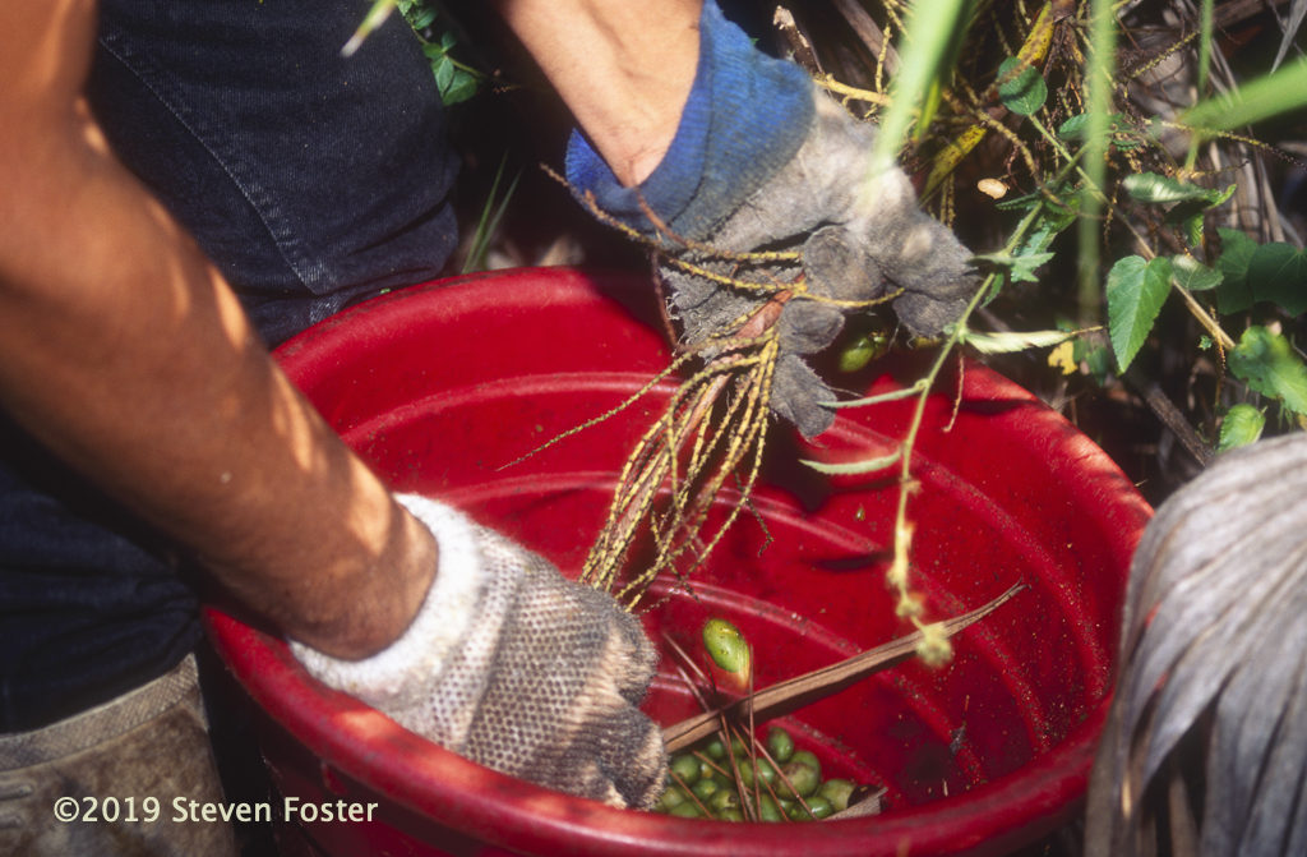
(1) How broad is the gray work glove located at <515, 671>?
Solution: Roughly 0.089 m.
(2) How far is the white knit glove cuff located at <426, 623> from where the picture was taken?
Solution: Roughly 0.493 m.
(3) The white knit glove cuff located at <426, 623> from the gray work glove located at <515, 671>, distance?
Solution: Roughly 0.048 m.
